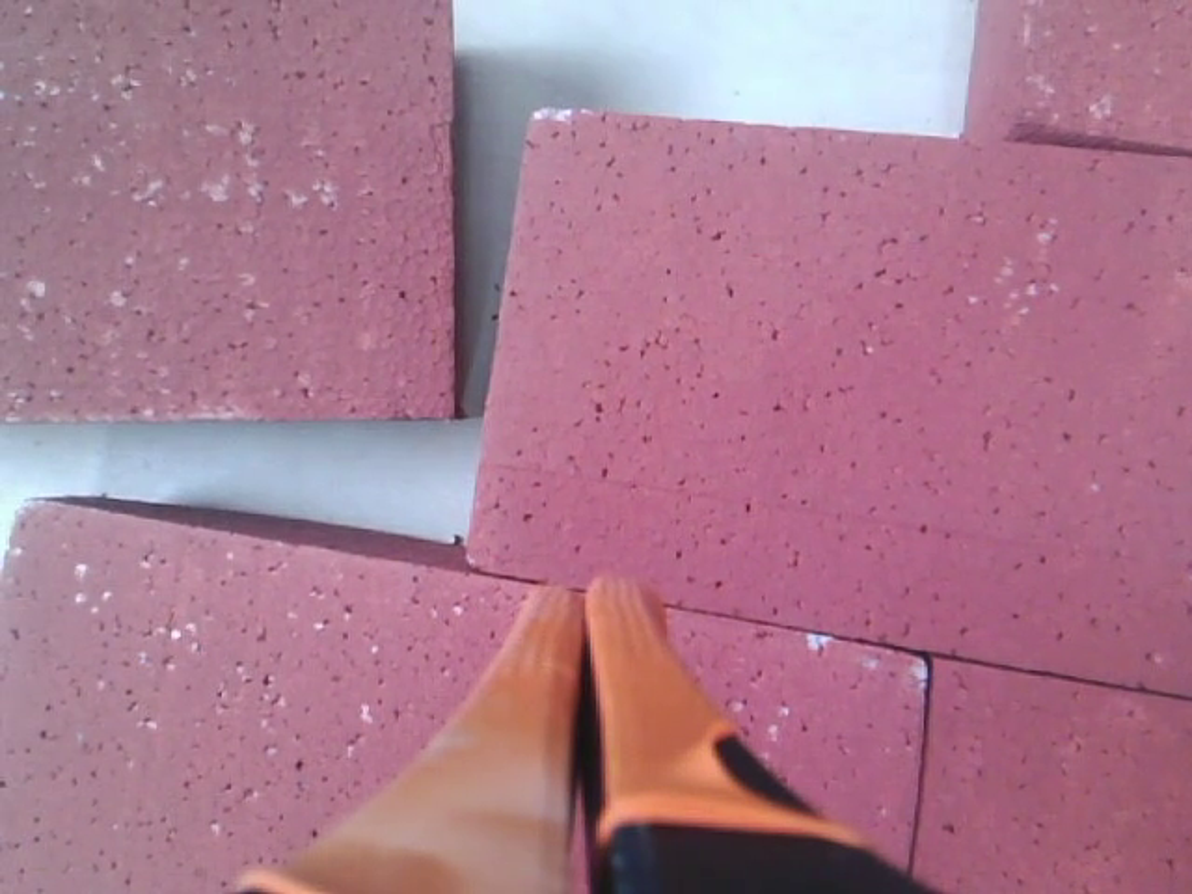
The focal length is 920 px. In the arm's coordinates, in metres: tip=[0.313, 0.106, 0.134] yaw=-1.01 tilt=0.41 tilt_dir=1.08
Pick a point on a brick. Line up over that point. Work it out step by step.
Brick: at (850, 386)
Going straight down, the gripper lands at: (671, 543)
Offset right in the image ≈ 0.041 m
Offset up in the image ≈ 0.038 m
Image right, in the arm's axes = (cos(yaw), sin(yaw)) = (cos(-1.01), sin(-1.01)) = (0.532, -0.847)
Image up, in the arm's axes = (-sin(yaw), cos(yaw)) = (0.847, 0.532)
Move = offset right × image right + offset up × image up = 0.041 × (0.532, -0.847) + 0.038 × (0.847, 0.532) = (0.054, -0.015) m
Target = tip + move = (0.313, 0.106) + (0.054, -0.015) = (0.367, 0.091) m
Distance to move = √(0.054² + (-0.015)²) = 0.056 m
Already lined up (within 0.02 m)? 0.056 ≥ 0.02, so no
